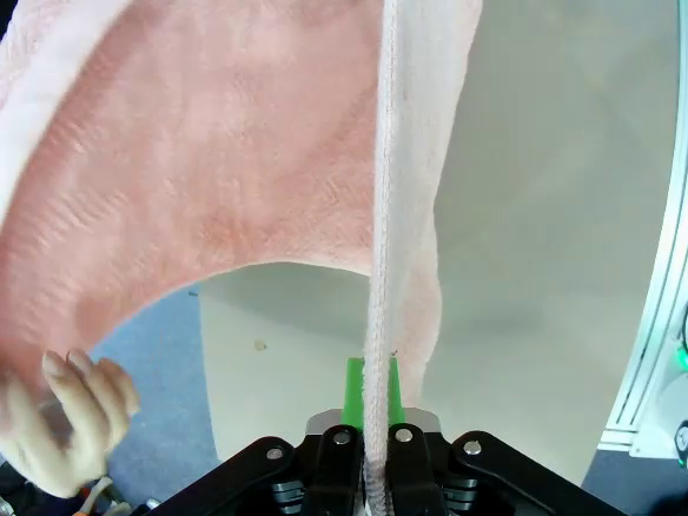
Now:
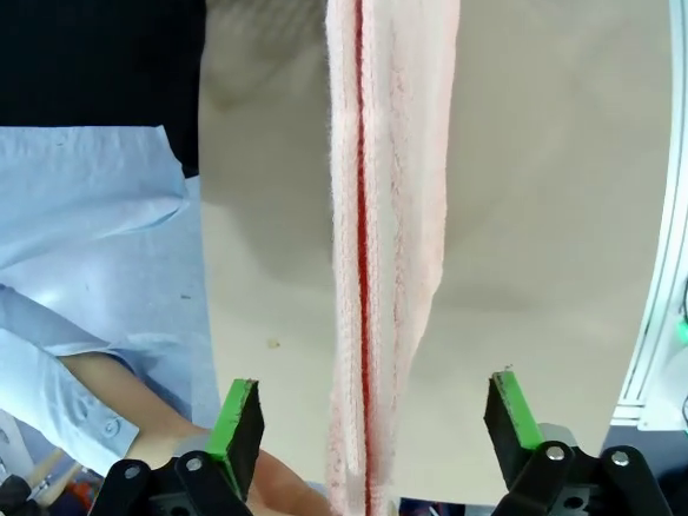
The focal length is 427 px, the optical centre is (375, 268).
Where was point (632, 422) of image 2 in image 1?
[623, 447]
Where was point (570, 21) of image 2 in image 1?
[571, 35]
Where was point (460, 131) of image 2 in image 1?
[453, 144]
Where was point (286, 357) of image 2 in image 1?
[274, 360]
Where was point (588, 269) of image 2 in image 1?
[579, 289]
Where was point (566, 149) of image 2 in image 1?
[561, 166]
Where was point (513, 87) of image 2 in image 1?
[509, 101]
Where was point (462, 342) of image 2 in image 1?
[447, 356]
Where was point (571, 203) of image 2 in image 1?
[565, 221]
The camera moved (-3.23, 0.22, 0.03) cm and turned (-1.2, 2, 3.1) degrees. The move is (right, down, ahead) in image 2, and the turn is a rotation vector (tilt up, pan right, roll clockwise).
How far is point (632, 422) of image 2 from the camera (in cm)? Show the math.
In image 1: (623, 447)
Lens distortion: too large to triangulate
Depth by eye ≈ 68.0 cm
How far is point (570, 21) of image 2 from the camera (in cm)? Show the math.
In image 1: (571, 35)
Lens distortion: too large to triangulate
Depth by eye ≈ 39.6 cm
